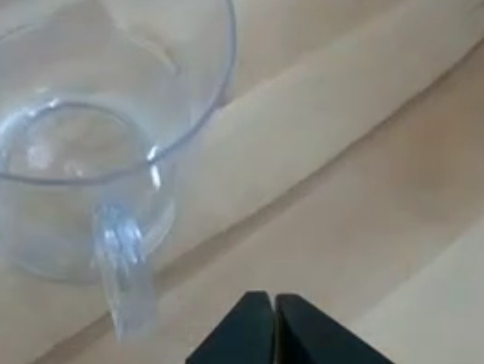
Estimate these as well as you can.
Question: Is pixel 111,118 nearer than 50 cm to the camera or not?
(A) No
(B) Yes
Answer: B

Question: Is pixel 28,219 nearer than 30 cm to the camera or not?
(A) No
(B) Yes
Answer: B

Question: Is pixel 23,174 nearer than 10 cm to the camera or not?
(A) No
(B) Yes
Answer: A

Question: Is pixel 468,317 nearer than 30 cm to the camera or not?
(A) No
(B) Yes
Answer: B

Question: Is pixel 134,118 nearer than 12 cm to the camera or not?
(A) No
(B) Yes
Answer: A

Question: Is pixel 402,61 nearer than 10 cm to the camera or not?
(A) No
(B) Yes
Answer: A

